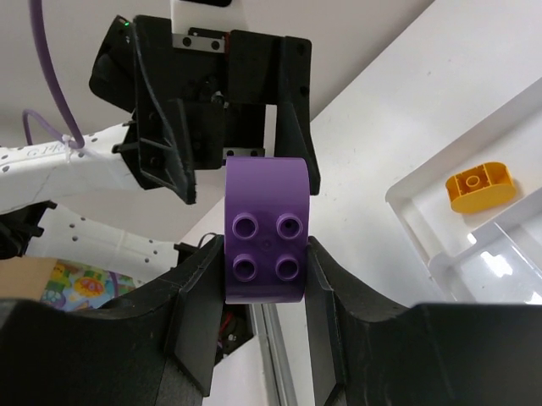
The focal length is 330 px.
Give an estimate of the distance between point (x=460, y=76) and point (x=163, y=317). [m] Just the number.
0.551
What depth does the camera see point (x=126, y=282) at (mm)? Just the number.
861
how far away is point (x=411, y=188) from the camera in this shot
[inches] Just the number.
17.2
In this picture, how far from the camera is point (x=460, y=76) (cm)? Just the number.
48.6
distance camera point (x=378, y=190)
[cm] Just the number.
49.8
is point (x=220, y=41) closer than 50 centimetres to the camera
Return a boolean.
true
